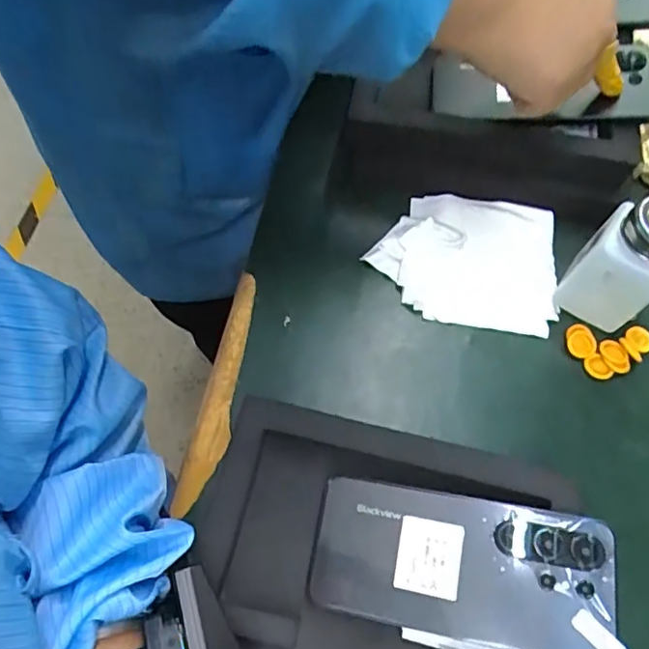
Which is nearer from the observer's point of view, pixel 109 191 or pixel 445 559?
pixel 445 559

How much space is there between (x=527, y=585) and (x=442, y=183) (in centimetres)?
30.0

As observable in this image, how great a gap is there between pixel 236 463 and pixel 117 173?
0.986 ft

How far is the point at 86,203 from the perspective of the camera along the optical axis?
1.880 feet

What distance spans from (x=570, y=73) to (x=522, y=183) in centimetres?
9.9

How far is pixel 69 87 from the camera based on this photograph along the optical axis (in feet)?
1.181

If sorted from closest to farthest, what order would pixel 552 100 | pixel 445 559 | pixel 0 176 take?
pixel 445 559, pixel 552 100, pixel 0 176

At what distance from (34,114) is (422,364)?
0.363 m

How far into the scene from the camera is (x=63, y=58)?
31.1 cm

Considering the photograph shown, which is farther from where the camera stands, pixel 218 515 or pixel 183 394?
pixel 183 394

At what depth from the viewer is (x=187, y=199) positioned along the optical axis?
548 mm

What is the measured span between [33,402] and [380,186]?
316mm

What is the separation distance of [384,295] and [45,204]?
3.093 ft

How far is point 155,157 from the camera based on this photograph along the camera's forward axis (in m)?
0.482

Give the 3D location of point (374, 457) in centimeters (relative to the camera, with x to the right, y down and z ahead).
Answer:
(3.2, 8.4, 35.7)

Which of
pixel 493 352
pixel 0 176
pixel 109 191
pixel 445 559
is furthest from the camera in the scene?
pixel 0 176

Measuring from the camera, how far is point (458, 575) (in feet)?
1.070

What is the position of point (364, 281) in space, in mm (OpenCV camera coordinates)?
(32, -35, 452)

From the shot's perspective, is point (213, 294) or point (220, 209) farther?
point (213, 294)

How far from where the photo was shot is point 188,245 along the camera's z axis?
633 millimetres

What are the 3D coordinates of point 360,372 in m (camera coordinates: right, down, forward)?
(0.027, 0.036, 0.419)

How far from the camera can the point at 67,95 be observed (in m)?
0.376

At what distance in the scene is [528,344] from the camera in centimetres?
42.4
